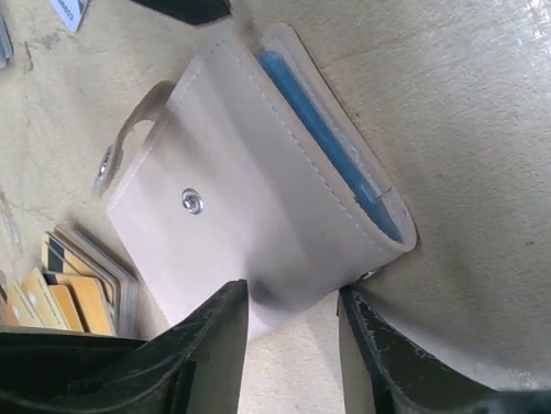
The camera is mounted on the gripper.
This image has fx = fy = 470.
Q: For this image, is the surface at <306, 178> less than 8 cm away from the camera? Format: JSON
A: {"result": false}
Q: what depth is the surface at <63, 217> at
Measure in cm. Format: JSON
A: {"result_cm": 25.5}
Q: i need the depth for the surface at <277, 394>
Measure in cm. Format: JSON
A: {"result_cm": 18.6}
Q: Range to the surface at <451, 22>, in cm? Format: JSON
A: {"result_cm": 10.9}
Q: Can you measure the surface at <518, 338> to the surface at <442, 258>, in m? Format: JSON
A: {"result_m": 0.029}
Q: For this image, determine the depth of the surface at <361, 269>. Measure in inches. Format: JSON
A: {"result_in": 5.0}
